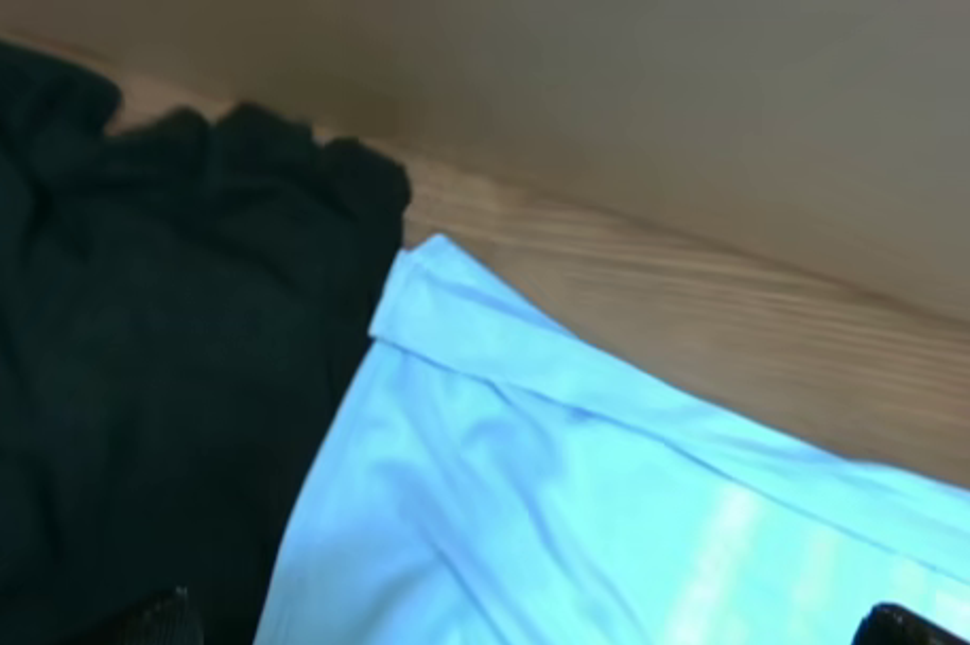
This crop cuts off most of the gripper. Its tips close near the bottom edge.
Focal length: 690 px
Q1. which way to nudge the arm for the pale blue cloth seen at (586, 565), left or right
A1. right

Q2. From where this photo was taken, how far away is the large black garment seen at (111, 340)?
A2. about 36.4 centimetres

Q3. Please report the left/right offset of the large black garment seen at (111, 340) from the gripper.
A3. left 22.4 centimetres

Q4. Along the approach vector, what's the offset from the TCP to the pale blue cloth seen at (586, 565)?
A4. about 25.1 centimetres

